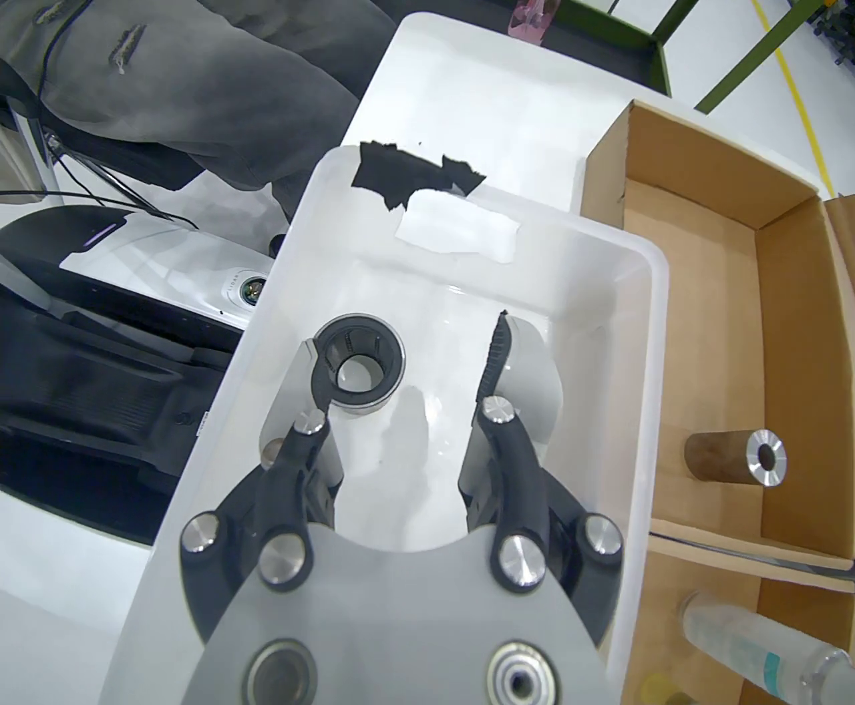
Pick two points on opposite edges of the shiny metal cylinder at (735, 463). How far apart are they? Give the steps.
Physical size ≈ 3.6 cm
Opposite edges: (735, 430), (735, 483)
Size in pixels = 483 − 430 = 53 px
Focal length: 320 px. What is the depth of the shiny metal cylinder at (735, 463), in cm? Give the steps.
Depth = focal length × physical size / size in pixels = 320 × 3.6 / 53 = 21.7 cm
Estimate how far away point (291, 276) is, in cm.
15.5
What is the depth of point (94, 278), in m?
0.442
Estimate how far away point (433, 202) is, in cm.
18.5
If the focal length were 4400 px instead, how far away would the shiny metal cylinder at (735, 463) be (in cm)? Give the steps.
Depth = focal length × physical size / size in pixels = 4400 × 3.6 / 53 = 298.9 cm
